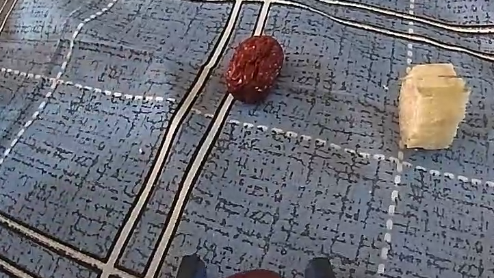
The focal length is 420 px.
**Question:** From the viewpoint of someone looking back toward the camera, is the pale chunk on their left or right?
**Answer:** left

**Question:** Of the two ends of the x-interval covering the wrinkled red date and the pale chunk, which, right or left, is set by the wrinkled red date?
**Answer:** left

